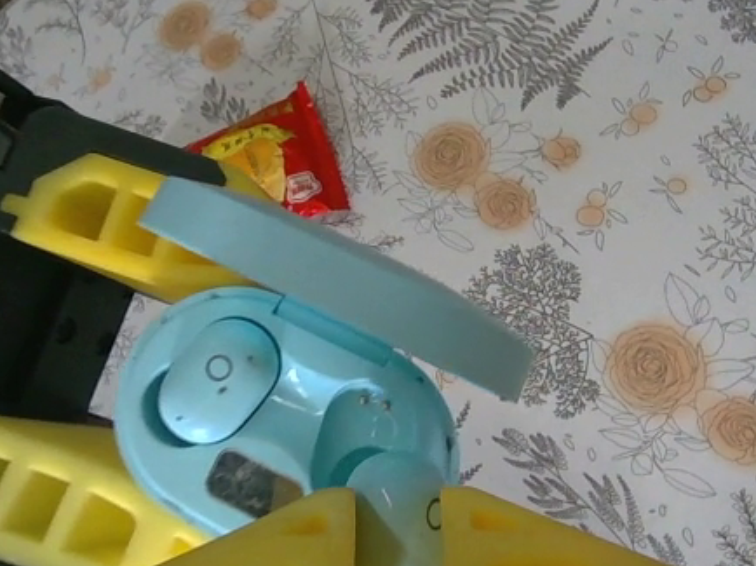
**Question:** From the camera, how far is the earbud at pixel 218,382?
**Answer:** 10.7 centimeters

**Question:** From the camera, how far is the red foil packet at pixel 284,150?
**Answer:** 37.1 centimeters

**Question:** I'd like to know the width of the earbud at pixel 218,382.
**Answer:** 1.5 centimeters

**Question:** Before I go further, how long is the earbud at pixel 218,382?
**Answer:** 2.2 centimeters

